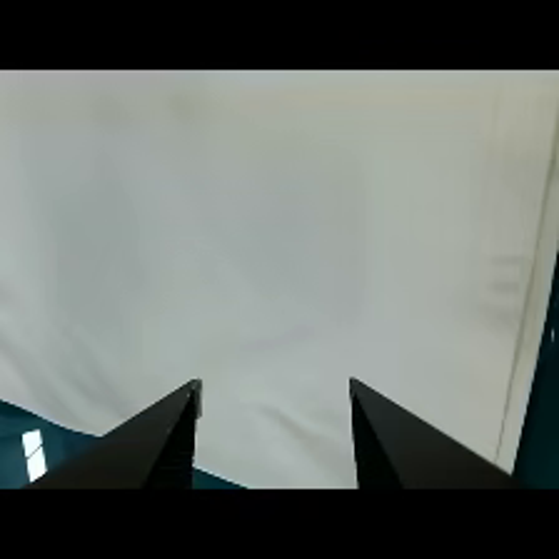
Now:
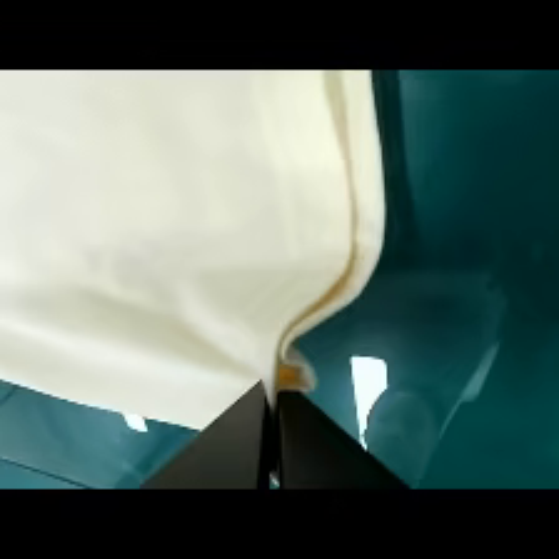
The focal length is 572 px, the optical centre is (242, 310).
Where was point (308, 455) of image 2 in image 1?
on the gripper
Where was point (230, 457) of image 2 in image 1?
on the gripper
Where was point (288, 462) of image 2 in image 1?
on the gripper
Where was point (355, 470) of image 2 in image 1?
on the gripper
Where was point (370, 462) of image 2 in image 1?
on the gripper
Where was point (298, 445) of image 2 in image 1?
on the gripper
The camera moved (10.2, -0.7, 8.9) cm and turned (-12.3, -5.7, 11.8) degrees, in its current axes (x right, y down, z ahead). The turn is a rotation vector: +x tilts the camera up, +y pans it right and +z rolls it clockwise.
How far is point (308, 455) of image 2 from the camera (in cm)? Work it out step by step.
In image 1: it moves with the camera, so can't triangulate
Estimated depth ~ 12.0 cm
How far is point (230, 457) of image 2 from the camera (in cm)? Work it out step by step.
In image 1: it moves with the camera, so can't triangulate
Estimated depth ~ 11.6 cm
